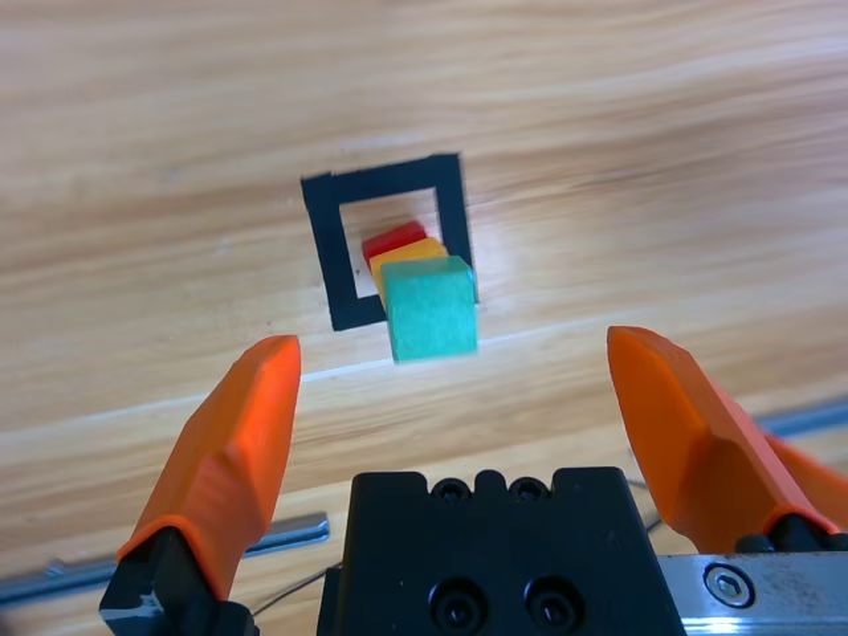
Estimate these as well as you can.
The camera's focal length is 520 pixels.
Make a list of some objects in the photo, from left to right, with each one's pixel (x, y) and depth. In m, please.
1. metal rod: [57, 579], 0.386 m
2. red cube: [411, 232], 0.327 m
3. yellow cube: [428, 248], 0.296 m
4. green cube: [429, 304], 0.236 m

